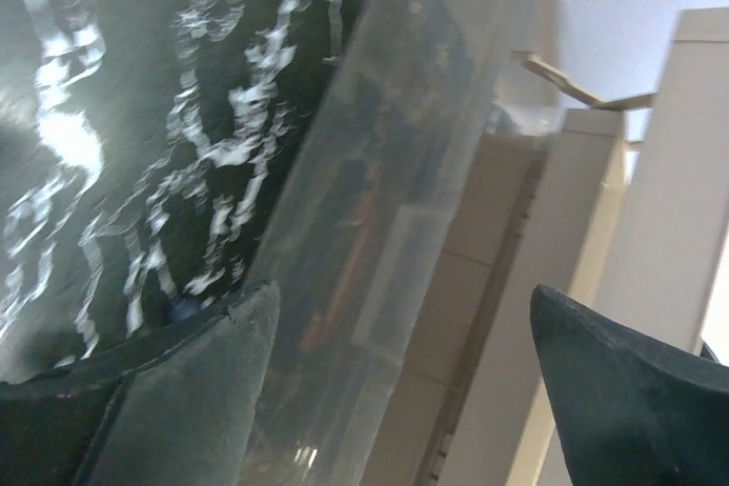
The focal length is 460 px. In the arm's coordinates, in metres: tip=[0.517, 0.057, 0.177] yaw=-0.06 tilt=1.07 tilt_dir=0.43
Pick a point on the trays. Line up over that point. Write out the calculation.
Trays: at (592, 223)
Going straight down, the gripper lands at: (137, 201)
Gap right in the picture ≈ 0.230 m
Gap up in the picture ≈ -0.056 m
Picture right, in the arm's axes = (cos(yaw), sin(yaw)) = (cos(-0.06), sin(-0.06)) = (0.998, -0.060)
Picture up, in the arm's axes = (-sin(yaw), cos(yaw)) = (0.060, 0.998)
Move = gap right · picture right + gap up · picture up = 0.230 · (0.998, -0.060) + (-0.056) · (0.060, 0.998) = (0.226, -0.070) m
Target = tip + move = (0.517, 0.057) + (0.226, -0.070) = (0.743, -0.013) m
Length of the move = √(0.226² + (-0.070)²) = 0.237 m
Lined up before moving (within 0.02 m)? 0.237 ≥ 0.02, so no
